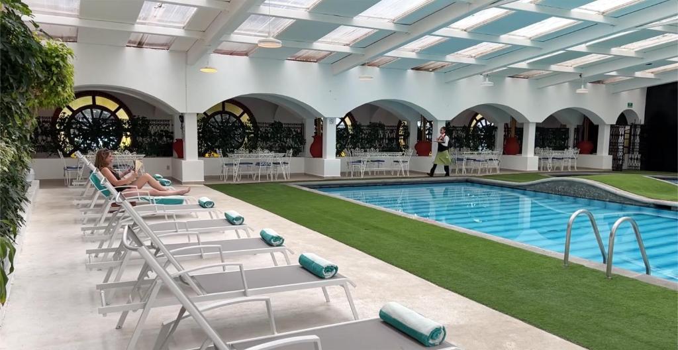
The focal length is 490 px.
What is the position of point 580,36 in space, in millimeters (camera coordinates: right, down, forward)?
(6081, -3495, 12445)

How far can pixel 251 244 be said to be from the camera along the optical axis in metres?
4.73

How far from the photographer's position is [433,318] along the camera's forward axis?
369 centimetres

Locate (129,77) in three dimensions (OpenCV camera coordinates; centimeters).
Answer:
(-549, -254, 1294)

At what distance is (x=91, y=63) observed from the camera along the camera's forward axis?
12.5m

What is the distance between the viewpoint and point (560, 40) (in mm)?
12969

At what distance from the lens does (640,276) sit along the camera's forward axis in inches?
193

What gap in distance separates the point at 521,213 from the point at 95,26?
10.0 m

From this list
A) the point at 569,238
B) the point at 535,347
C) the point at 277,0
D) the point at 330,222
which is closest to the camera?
the point at 535,347

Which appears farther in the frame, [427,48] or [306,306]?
[427,48]

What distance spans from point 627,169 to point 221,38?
1931 centimetres

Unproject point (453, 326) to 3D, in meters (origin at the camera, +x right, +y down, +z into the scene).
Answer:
(0.83, 1.09, 3.55)

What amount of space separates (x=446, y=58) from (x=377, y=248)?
10.2 m

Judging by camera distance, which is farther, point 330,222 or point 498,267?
point 330,222

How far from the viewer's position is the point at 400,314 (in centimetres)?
278

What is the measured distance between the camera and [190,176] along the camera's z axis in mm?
13969

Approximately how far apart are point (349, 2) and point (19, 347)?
833 cm

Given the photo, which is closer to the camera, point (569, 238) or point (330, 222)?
point (569, 238)

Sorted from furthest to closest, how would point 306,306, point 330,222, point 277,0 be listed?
point 277,0 → point 330,222 → point 306,306

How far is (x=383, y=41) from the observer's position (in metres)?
13.0

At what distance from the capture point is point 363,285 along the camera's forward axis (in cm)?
448

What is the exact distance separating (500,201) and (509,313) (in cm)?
850

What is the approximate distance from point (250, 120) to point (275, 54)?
15.7 feet
